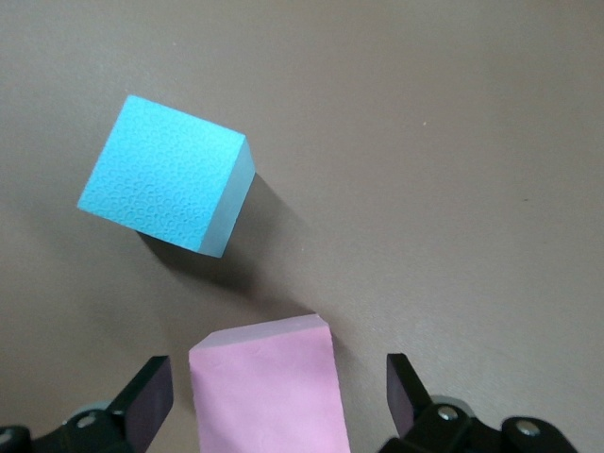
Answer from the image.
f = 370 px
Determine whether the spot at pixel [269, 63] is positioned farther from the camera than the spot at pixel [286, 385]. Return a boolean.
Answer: true
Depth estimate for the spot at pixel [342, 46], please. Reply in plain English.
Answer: The spot at pixel [342, 46] lies at roughly 244mm from the camera.
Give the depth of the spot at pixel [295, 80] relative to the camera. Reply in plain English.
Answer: The spot at pixel [295, 80] sits 239mm from the camera.
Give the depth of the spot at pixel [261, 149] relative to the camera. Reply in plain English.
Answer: In this image, the depth of the spot at pixel [261, 149] is roughly 232mm.
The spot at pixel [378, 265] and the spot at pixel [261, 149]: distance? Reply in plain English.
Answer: The direct distance between the spot at pixel [378, 265] and the spot at pixel [261, 149] works out to 103mm.
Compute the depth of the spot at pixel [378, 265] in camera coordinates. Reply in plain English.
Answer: From the viewpoint of this photo, the spot at pixel [378, 265] is 224mm away.
